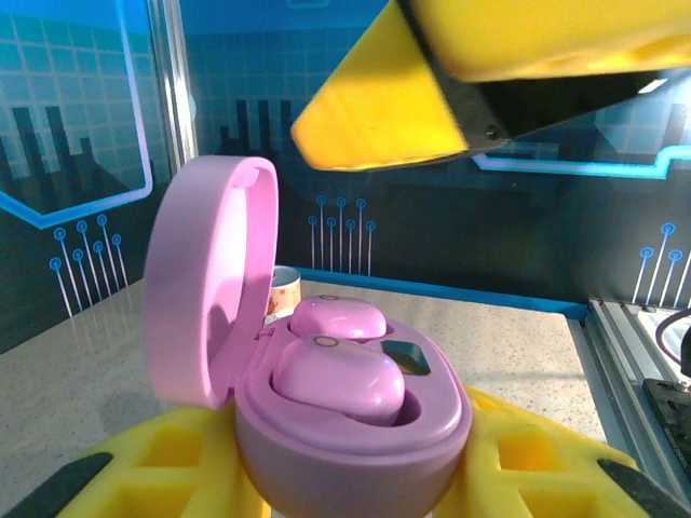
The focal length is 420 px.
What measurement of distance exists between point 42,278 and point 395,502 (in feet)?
2.204

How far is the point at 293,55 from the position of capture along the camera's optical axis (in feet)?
2.239

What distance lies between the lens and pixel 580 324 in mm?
634

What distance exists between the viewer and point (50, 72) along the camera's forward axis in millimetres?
556

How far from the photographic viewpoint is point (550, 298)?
2.260ft

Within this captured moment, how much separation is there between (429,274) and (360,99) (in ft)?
2.070

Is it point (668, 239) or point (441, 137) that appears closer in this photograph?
point (441, 137)

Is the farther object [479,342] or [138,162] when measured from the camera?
[138,162]

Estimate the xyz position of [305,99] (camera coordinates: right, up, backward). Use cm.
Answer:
(-6.8, 26.6, -70.2)

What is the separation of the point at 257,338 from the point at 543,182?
64.2 cm

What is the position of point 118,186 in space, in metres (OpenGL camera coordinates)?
(-0.371, 0.118, -0.682)

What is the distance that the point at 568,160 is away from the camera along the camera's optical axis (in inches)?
24.10

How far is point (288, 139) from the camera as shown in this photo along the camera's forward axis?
73.5 centimetres

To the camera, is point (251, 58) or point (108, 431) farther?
point (251, 58)

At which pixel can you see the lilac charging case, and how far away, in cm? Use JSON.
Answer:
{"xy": [356, 437], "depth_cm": 5.9}

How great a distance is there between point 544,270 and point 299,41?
0.540 m

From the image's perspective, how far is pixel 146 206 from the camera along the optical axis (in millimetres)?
744

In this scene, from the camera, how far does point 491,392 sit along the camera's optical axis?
46.4 cm
